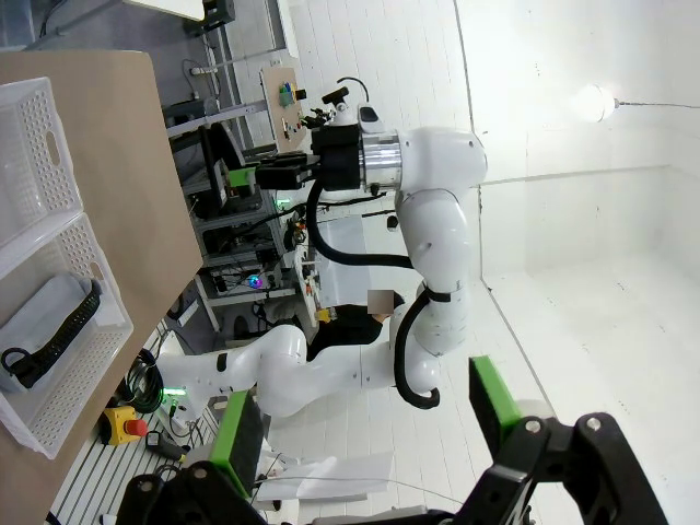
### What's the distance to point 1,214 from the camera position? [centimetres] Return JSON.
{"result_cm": 41.1}

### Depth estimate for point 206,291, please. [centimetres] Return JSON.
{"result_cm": 263.7}

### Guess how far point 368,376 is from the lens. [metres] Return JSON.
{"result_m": 0.851}

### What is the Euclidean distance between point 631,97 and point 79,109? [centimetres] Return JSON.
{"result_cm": 445.1}

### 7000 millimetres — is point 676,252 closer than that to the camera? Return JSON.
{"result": true}

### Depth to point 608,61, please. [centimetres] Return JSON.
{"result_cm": 289.1}

